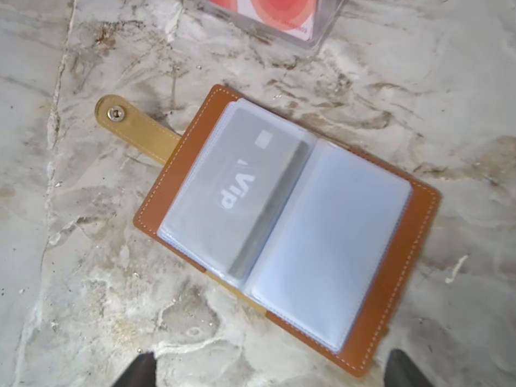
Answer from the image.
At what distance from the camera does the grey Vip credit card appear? 219 millimetres, roughly.
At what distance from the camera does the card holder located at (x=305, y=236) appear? 204 millimetres, roughly.
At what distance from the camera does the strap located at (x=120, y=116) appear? 236 millimetres, roughly.
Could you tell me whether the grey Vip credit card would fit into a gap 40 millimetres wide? No
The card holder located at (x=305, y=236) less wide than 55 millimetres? No
